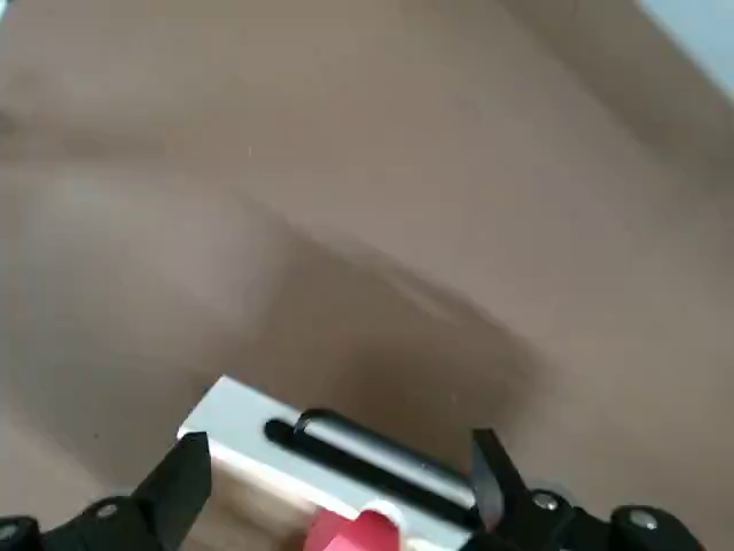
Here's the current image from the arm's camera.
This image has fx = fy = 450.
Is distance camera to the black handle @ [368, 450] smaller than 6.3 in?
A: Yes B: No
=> B
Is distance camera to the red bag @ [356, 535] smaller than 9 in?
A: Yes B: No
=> B
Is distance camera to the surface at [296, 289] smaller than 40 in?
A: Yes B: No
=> A
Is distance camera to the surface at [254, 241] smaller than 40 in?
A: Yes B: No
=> A
